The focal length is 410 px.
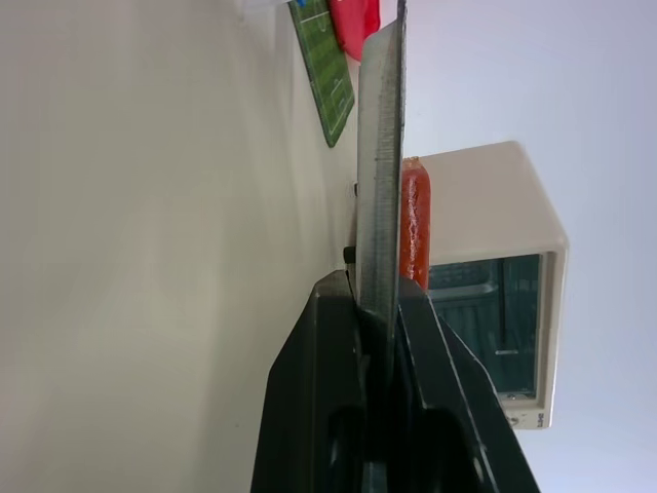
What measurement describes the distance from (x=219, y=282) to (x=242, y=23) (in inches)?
5.81

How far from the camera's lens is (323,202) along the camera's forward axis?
320 millimetres

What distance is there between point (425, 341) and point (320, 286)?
2.4 cm

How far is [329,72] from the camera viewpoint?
368 mm

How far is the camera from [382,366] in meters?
0.063

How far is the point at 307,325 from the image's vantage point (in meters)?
0.067

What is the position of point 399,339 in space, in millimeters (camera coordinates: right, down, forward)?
(12, 14, 64)

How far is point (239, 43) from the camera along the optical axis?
21.8cm

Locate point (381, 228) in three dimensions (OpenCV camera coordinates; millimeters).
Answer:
(8, -3, 62)

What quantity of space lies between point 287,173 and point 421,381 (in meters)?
0.219

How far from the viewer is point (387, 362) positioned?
0.063 m

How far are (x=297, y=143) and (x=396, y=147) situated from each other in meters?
0.233

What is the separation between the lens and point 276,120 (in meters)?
0.256

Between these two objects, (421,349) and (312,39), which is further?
(312,39)

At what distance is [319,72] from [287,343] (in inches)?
12.70

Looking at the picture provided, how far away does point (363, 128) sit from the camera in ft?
0.218

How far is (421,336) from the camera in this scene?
0.208 ft

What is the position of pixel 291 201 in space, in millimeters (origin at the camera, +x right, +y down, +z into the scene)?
(-22, -30, 258)
